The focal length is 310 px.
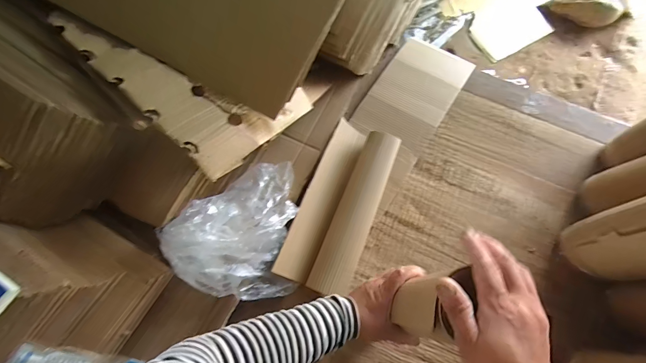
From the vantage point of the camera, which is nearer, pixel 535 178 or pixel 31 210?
pixel 31 210

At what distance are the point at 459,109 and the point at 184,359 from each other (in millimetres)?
801

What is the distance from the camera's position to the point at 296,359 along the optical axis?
1.306 ft

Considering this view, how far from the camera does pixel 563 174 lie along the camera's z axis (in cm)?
75.7

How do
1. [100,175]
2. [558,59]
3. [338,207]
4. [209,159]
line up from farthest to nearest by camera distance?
[558,59] → [338,207] → [100,175] → [209,159]

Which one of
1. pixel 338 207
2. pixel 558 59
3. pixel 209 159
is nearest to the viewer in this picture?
pixel 209 159

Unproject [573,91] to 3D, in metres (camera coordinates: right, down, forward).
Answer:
(1.249, -0.449, 1.547)

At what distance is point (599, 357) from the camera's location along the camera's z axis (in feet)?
1.77

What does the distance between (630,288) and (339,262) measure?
522mm

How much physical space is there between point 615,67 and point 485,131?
4.409ft

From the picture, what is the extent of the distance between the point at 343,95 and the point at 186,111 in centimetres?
38.6

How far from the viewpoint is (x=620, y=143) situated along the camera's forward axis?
27.86 inches

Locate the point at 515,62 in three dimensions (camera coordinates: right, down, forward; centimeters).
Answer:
(97.7, -60.3, 157.6)

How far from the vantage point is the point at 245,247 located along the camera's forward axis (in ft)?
1.79

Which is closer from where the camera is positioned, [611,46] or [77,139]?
[77,139]

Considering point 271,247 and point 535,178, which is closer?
point 271,247

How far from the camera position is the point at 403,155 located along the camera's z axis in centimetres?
77.1

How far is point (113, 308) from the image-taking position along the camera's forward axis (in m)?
0.51

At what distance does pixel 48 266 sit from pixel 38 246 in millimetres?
39

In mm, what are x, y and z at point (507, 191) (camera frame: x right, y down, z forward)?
(447, 24, 751)

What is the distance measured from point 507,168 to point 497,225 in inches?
6.00

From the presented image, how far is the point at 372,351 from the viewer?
2.078 feet

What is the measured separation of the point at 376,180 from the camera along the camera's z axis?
0.68 meters
